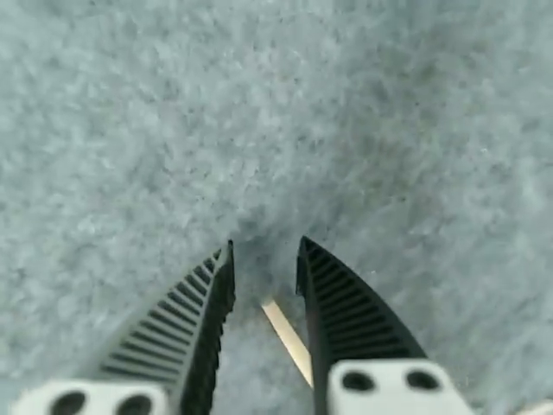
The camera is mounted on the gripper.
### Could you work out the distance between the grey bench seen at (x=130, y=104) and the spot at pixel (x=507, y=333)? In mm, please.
170 mm

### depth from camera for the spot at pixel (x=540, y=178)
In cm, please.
14.5 cm

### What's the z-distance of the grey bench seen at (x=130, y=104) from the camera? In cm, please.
12.1 cm

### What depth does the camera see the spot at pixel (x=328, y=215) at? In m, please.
0.139 m

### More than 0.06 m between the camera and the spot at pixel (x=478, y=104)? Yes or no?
yes

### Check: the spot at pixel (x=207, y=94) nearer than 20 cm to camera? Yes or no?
yes

